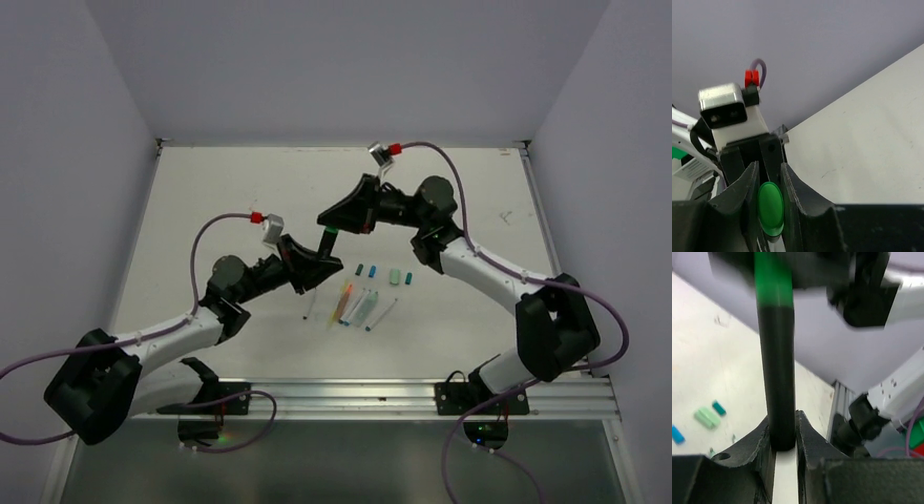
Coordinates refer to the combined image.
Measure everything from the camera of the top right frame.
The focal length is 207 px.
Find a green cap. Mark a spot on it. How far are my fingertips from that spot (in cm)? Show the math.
Where the fingertips would meet: pixel (770, 154), depth: about 14.9 cm
Green cap: pixel (771, 207), depth: about 10.6 cm
Ahead = object depth - fingertip depth = 10.6 - 14.9 = -4.3 cm
Right of the fingertips: about 0.1 cm
Down from the fingertips: about 2.2 cm
Straight-line distance = sqrt(ahead^2 + right^2 + down^2) = sqrt((-4.3)^2 + 0.1^2 + 2.2^2) = 4.8 cm
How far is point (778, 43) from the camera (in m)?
0.62
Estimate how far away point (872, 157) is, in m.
0.46
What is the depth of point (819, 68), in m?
0.67
